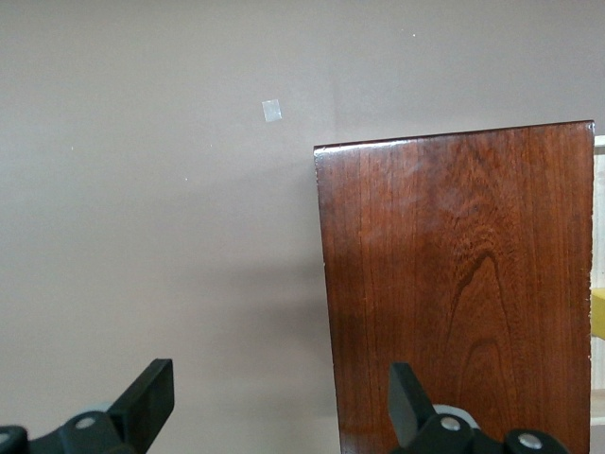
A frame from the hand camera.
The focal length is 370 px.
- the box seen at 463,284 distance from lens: 354 millimeters
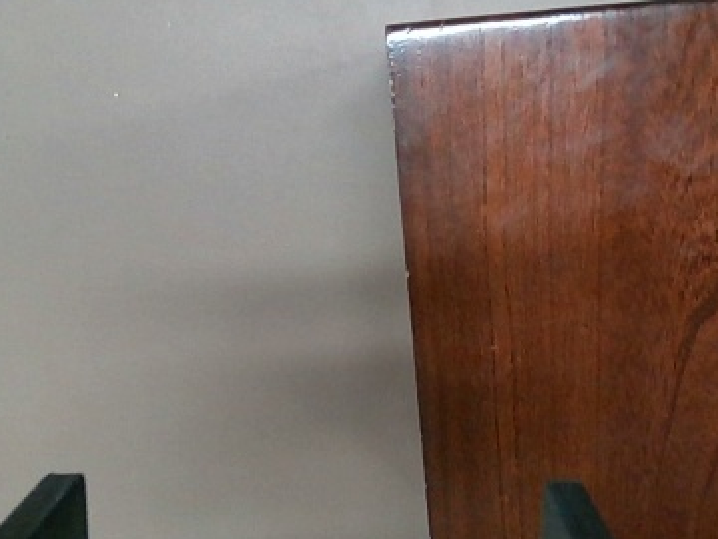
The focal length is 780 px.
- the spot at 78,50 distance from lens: 546 millimeters
